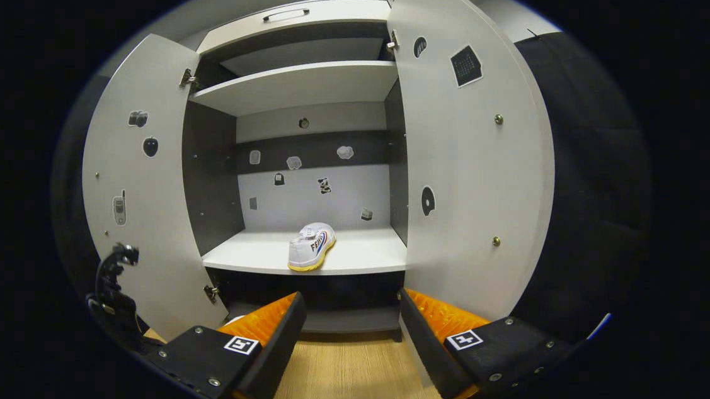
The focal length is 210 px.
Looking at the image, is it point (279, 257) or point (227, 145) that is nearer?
point (279, 257)

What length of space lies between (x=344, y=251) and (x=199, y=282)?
342 millimetres

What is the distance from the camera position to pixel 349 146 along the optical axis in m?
0.562

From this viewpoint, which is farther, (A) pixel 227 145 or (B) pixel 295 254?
(A) pixel 227 145

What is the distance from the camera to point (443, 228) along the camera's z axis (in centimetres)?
19.6

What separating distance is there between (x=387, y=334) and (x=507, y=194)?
53.8cm

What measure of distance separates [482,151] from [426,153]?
11.1 cm

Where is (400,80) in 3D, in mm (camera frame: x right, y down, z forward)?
(78, -224, 274)

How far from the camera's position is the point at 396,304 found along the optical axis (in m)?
0.434

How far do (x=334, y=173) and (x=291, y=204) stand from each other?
169 millimetres

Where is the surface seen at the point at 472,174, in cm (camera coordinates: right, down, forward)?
(9.3, -2.3, 13.9)

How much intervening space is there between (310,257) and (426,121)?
290 millimetres

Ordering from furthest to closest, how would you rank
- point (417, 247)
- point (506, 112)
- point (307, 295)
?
point (307, 295), point (417, 247), point (506, 112)

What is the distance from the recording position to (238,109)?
1.486ft

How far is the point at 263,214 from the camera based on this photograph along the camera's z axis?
589 millimetres

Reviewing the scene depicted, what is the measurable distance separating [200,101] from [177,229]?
13.38 inches

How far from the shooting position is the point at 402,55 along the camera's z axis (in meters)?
0.234

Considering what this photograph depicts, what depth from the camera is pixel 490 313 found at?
0.099 metres

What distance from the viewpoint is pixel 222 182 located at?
0.476 meters

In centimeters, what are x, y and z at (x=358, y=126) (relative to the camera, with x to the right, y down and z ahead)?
(1.0, -24.2, 55.0)

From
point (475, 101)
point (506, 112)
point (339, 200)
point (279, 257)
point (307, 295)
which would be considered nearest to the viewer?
point (506, 112)

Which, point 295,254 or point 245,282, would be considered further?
point 245,282

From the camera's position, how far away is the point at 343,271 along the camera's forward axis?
339mm
